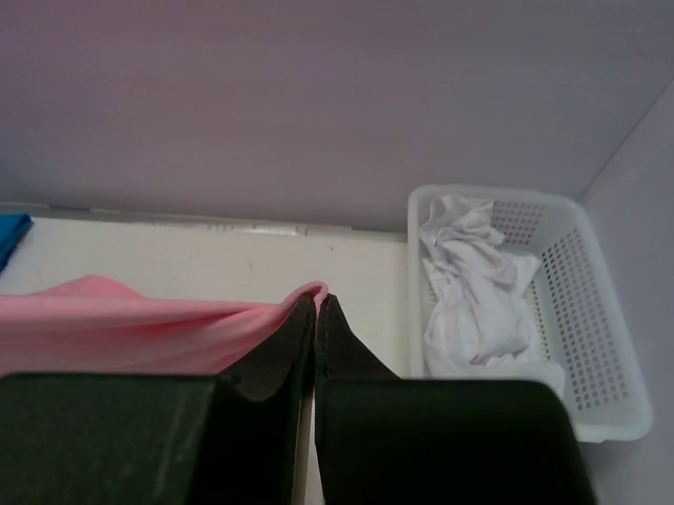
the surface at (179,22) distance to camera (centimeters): 43.8
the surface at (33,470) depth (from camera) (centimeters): 3.0
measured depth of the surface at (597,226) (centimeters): 58.0
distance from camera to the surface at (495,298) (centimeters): 57.2
